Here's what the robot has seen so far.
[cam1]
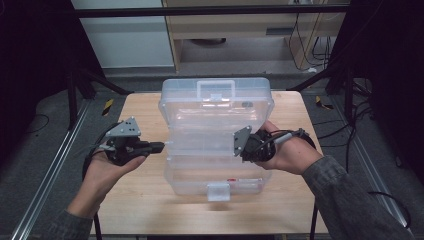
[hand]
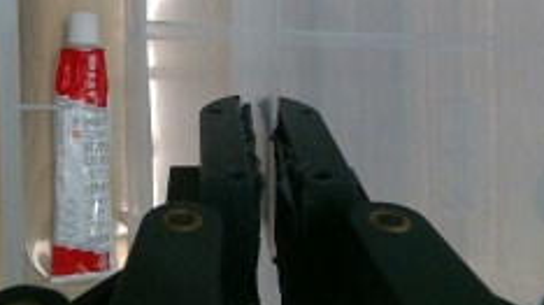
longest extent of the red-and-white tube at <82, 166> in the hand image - 12.3 cm.
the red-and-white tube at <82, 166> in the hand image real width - 2.5 cm.
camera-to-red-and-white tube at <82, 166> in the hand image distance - 23.2 cm.
